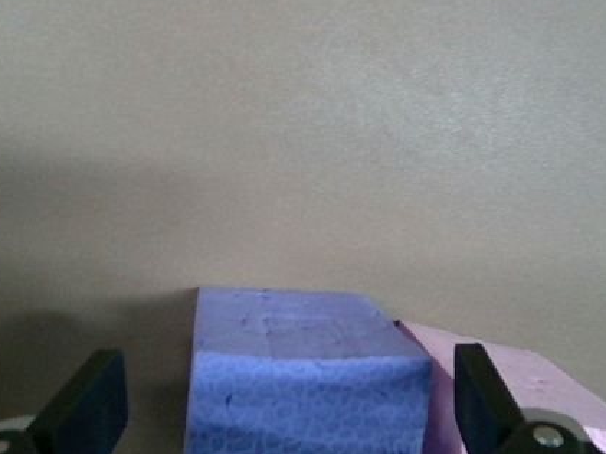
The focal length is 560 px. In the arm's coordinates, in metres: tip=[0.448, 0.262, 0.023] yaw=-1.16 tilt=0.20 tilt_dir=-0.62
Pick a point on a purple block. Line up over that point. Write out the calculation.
Purple block: at (303, 408)
Where the gripper would land: (290, 353)
Error right in the picture: about 0.000 m
Error up in the picture: about -0.001 m
Picture right, in the arm's axes = (cos(yaw), sin(yaw)) = (cos(-1.16), sin(-1.16)) = (0.399, -0.917)
Picture up, in the arm's axes = (-sin(yaw), cos(yaw)) = (0.917, 0.399)
Move = error right * picture right + error up * picture up = 0.000 * (0.399, -0.917) + (-0.001) * (0.917, 0.399) = (-0.001, 0.000) m
Target = tip + move = (0.448, 0.262) + (-0.001, 0.000) = (0.447, 0.262) m
Length of the move = sqrt((-0.001)^2 + 0.000^2) = 0.001 m
Lined up before the move (within 0.02 m)? 0.001 < 0.02, so yes
